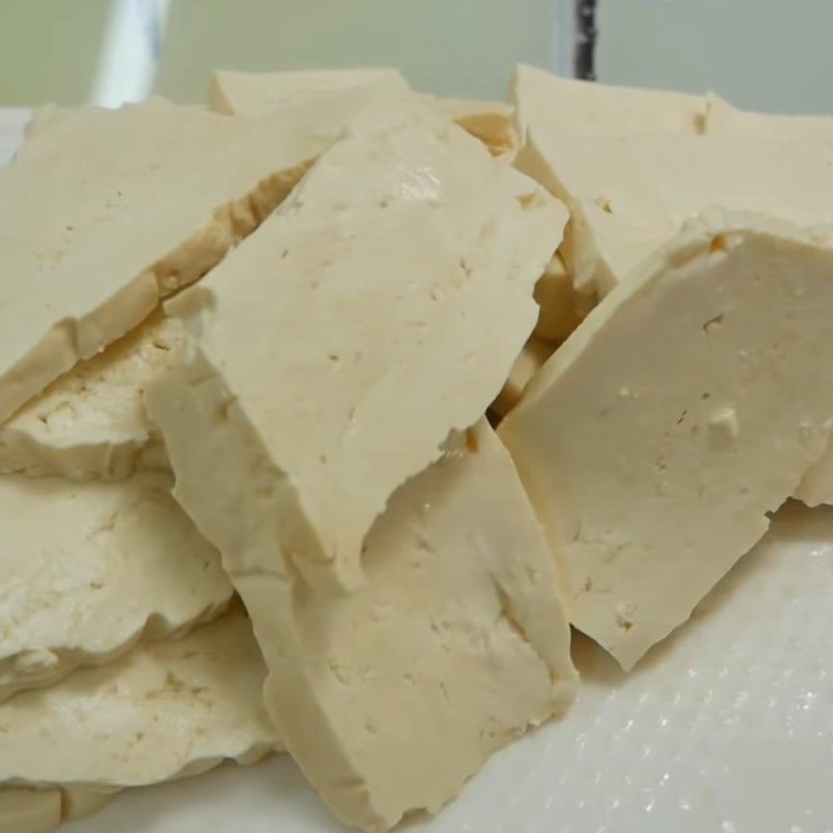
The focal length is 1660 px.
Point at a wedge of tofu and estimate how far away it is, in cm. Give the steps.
Pixel: (361, 296)
Opposite edges: (274, 541), (465, 133)
Apparent span = sqrt((465 - 274)**2 + (541 - 133)**2) = 450 px
Real span ~ 7.0 cm
Distance from the camera = focal length * real span / apparent span = 1660 * 7.0 / 450 = 25.8 cm
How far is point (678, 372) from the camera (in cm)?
27.2
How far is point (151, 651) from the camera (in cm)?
26.6
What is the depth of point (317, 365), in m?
0.251
